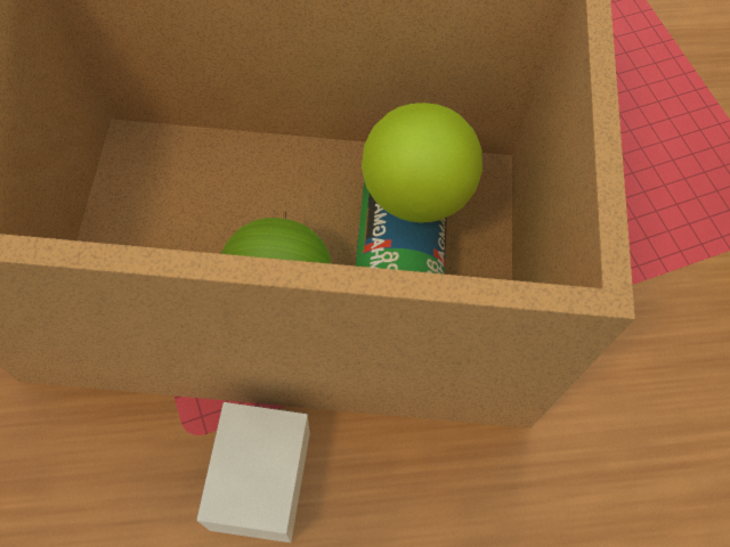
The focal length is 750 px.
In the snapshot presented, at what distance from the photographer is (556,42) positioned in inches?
16.20

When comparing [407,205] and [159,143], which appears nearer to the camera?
[407,205]

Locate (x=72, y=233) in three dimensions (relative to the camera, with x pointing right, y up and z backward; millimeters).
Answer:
(-182, 25, -470)

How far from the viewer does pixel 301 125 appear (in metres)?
0.507

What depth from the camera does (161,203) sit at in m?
0.491

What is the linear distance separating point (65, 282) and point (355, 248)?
215 mm

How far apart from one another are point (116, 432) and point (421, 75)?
27.4 cm

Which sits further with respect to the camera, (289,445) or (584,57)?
(289,445)

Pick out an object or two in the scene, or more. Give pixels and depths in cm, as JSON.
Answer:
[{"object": "block", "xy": [256, 472], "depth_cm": 38.1}]

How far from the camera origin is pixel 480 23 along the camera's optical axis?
1.343 ft

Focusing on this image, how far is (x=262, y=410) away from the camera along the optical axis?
0.394 meters

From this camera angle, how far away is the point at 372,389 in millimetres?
395

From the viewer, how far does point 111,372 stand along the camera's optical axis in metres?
0.407

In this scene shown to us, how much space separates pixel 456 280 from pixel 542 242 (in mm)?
128

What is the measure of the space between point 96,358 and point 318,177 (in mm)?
192

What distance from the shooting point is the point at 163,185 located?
1.631ft

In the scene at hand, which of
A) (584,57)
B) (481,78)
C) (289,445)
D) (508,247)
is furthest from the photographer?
(508,247)

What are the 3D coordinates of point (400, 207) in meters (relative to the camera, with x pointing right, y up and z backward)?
(0.019, 0.035, -0.397)
